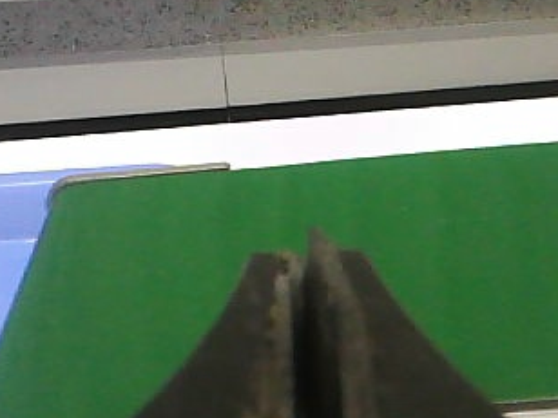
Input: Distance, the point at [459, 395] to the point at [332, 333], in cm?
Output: 2.0 cm
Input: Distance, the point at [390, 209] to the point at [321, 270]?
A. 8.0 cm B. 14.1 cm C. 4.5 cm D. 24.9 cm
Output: D
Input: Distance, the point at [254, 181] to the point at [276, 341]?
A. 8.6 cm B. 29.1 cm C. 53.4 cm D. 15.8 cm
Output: B
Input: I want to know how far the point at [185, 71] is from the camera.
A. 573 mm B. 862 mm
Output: A
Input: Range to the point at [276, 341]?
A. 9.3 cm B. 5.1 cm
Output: A
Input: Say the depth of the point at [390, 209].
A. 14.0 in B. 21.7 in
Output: A
